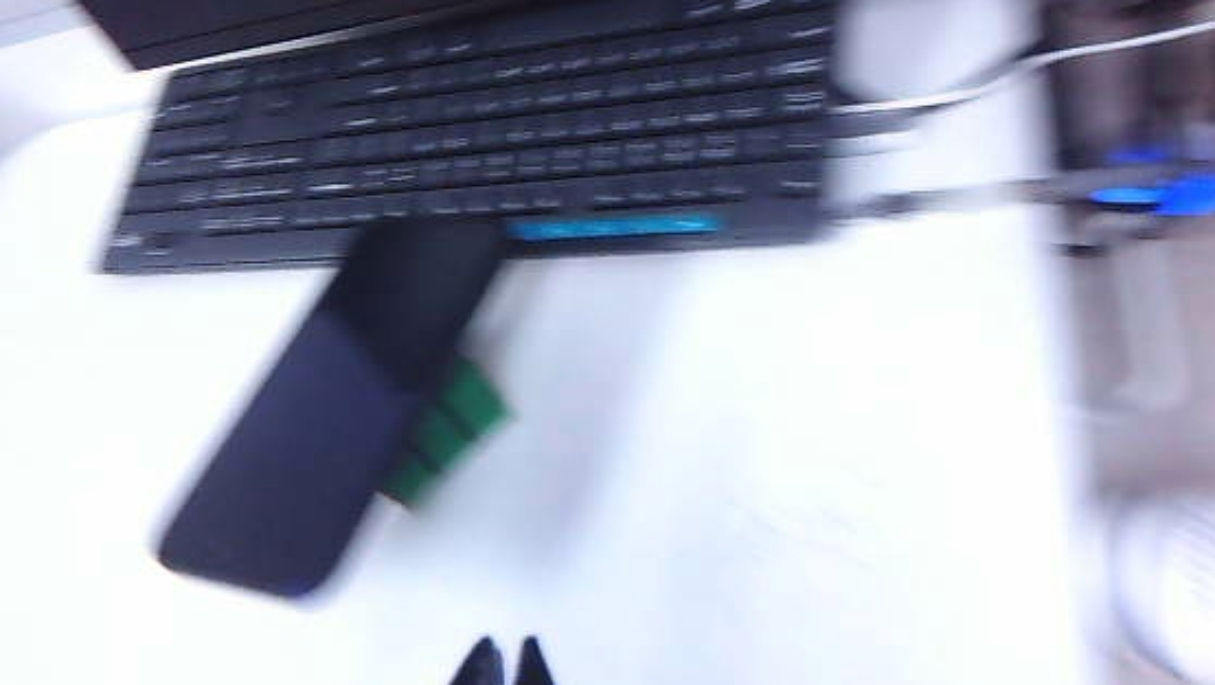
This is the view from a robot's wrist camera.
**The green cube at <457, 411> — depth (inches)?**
15.7 inches

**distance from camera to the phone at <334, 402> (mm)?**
369 millimeters

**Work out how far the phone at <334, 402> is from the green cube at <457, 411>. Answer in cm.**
5.2 centimeters

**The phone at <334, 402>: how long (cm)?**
16.3 centimeters

